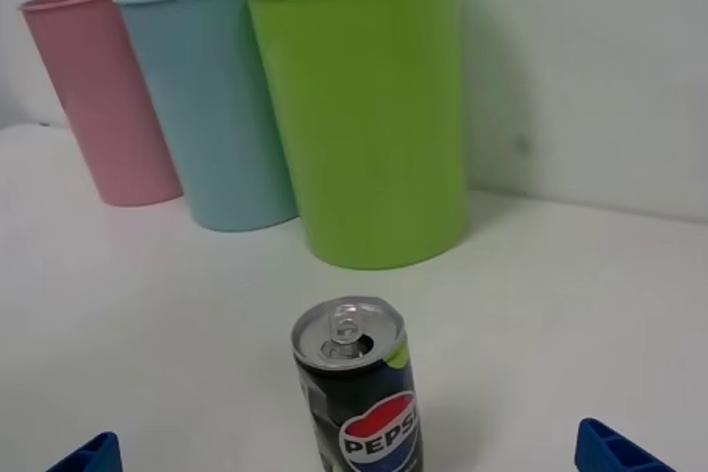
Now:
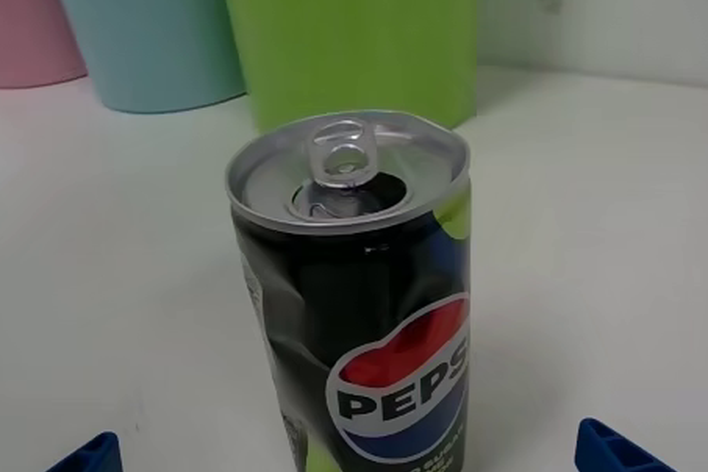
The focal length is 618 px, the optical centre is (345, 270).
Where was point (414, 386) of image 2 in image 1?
[381, 437]
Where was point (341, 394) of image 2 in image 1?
[346, 440]
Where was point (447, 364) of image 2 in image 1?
[400, 426]
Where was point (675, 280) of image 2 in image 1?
[575, 370]
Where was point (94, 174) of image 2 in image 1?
[194, 283]
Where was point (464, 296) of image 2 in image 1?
[407, 392]
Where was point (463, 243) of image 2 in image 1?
[403, 368]
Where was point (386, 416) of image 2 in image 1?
[368, 452]
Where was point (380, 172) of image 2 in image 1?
[363, 334]
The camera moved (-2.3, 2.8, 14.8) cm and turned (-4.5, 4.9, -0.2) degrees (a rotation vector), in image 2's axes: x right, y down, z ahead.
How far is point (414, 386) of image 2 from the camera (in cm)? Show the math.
Same point in image 1: (381, 437)
Lens distortion: small
Corrected for the turn = (381, 437) rotated by (4.5, -4.9, 0.2) degrees = (327, 386)
Shift in x = 327 − 414 = -87 px
Pixels from centre = 327 − 345 = -18 px
Depth = (focal length × move right − pixels from centre × move ahead) / shift = (618 × (-2.3) − (-18) × 14.8) / (-87) = (-1421.4 − (-266.4)) / (-87) = -1155 / (-87) = 13.3 cm
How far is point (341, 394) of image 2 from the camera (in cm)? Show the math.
Same point in image 1: (346, 440)
Lens distortion: small
Corrected for the turn = (346, 440) rotated by (4.5, -4.9, 0.2) degrees = (293, 389)
Shift in x = 293 − 341 = -48 px
Pixels from centre = 293 − 345 = -52 px
Depth = (focal length × move right − pixels from centre × move ahead) / shift = (618 × (-2.3) − (-52) × 14.8) / (-48) = (-1421.4 − (-769.6)) / (-48) = -651.8 / (-48) = 13.6 cm
